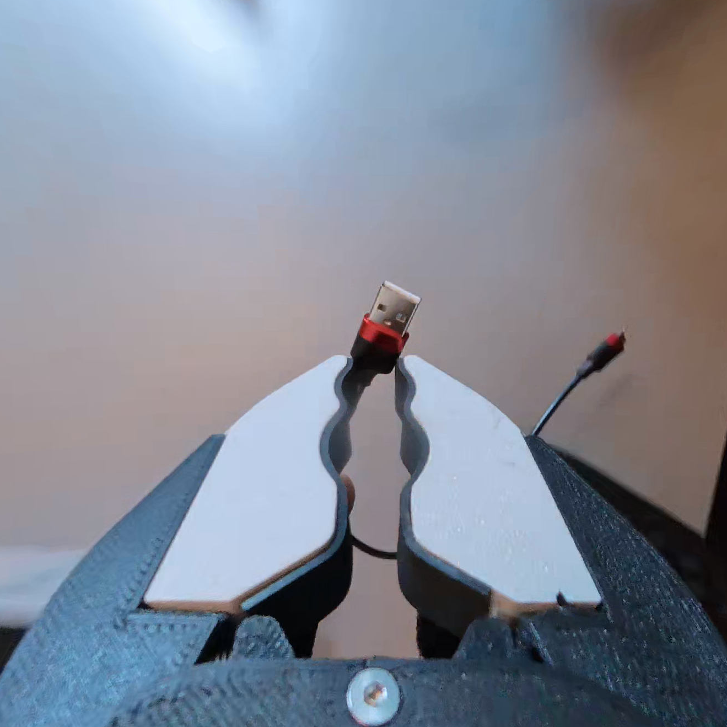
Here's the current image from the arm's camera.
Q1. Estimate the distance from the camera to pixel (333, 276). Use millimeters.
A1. 296

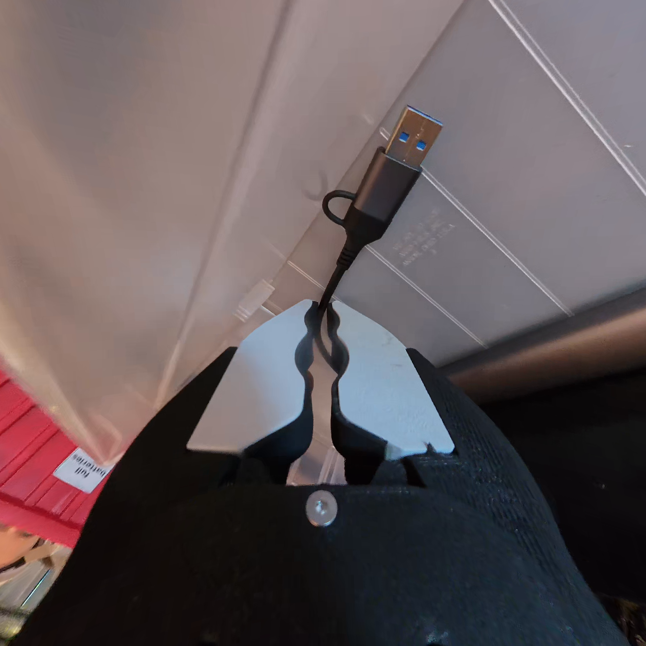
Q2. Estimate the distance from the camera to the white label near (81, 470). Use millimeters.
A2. 273

